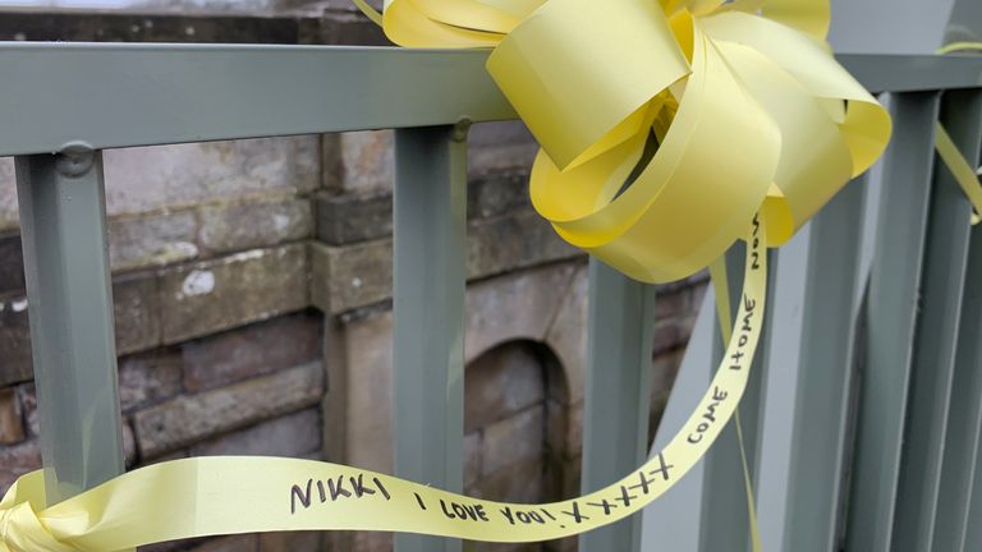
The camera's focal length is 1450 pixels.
[request] In the real world, how wide is the railing post at (70, 320)? Use a full sentence.
[reply] For the railing post at (70, 320), the width is 1.8 inches.
[request] How far does the camera sit from the railing post at (70, 320)? Use a full sentence.
[reply] The distance between the camera and the railing post at (70, 320) comes out to 31.9 inches.
